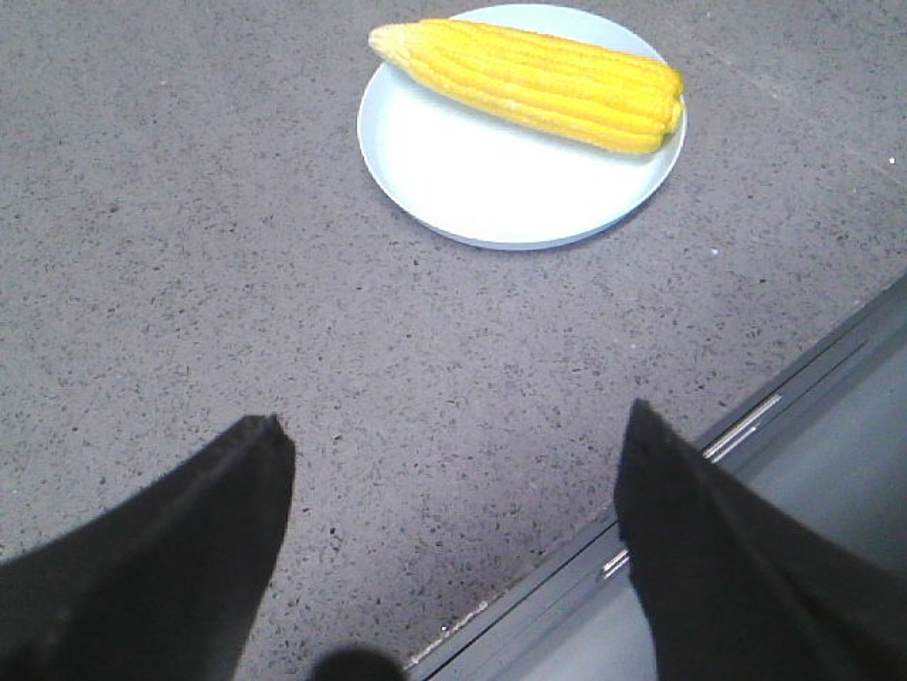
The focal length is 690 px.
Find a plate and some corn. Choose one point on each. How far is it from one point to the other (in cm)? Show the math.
Plate: pixel (492, 183), depth ≈ 39.1 cm
Corn: pixel (597, 95), depth ≈ 36.7 cm
Difference in the image plane ≈ 6.8 cm
Depth difference = 39.1 - 36.7 = 2.4 cm
Straight-line distance = √(difference in the image plane² + depth difference²) = √(6.8² + 2.4²) = 7.2 cm
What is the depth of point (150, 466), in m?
0.326
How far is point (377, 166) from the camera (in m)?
0.388
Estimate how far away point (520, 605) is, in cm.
28.4
